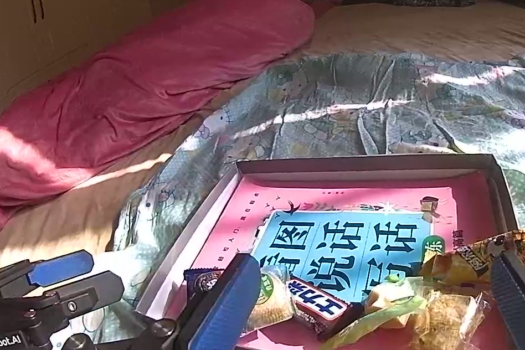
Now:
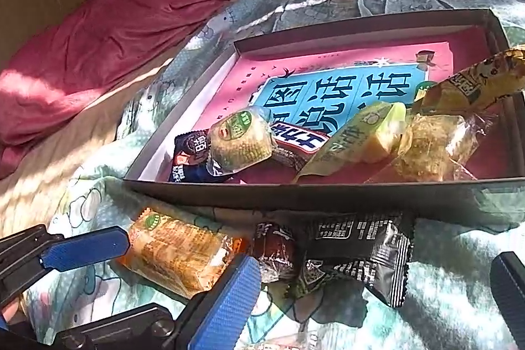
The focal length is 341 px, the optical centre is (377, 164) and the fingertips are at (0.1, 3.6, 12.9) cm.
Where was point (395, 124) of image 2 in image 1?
[413, 307]
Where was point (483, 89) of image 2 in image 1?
[491, 266]
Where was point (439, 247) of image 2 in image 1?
out of view
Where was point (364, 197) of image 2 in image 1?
out of view
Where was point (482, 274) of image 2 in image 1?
out of view
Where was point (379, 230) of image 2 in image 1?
out of view
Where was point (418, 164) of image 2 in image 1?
[435, 343]
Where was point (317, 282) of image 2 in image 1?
out of view
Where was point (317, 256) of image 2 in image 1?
out of view
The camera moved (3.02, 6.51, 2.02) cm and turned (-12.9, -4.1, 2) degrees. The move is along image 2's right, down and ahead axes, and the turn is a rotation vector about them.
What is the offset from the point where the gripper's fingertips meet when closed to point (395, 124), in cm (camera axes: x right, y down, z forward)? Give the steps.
Match in image 1: (413, 307)
Lens distortion: too large to triangulate
Depth ~ 19.6 cm
Right of the camera = (x - centre x) * depth / focal length = (395 - 377) * 19.6 / 341 = 1.0 cm
Down from the camera = (y - centre y) * depth / focal length = (124 - 164) * 19.6 / 341 = -2.3 cm
From the fingertips = (right, down, depth) - fingertips = (1.0, -2.3, 19.6) - (0.1, 3.6, 12.9) = (0.9, -5.9, 6.7) cm
Is that point where the fingertips would close? no
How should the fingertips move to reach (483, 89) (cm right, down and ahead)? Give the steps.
Match in image 1: (491, 266)
Lens distortion: too large to triangulate
Depth ~ 20.4 cm
Right of the camera ~ 6.6 cm
Down from the camera ~ -4.7 cm
From the fingertips = (right, down, depth) - fingertips = (6.6, -4.7, 20.4) - (0.1, 3.6, 12.9) = (6.5, -8.3, 7.5) cm
Is that point where the fingertips would close? no
